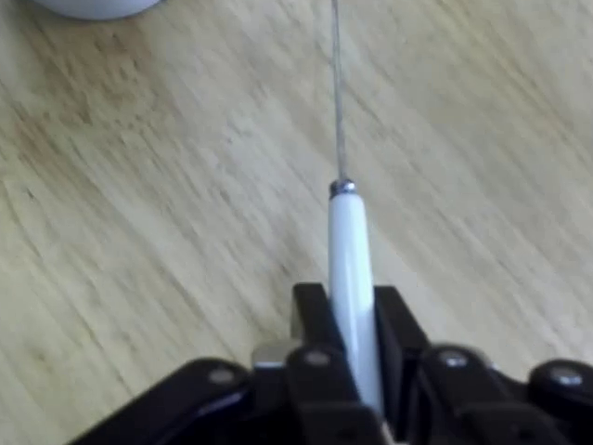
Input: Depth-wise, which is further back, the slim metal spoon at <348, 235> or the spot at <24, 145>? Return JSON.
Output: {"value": "spot at <24, 145>"}
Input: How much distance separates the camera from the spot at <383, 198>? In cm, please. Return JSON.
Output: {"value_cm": 21.8}
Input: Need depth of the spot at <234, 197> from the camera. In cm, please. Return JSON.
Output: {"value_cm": 21.3}
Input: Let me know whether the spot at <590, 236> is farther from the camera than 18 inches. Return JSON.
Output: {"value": false}
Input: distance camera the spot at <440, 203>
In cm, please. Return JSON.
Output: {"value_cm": 22.0}
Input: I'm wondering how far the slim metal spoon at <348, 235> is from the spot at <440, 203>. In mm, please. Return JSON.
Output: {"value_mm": 52}
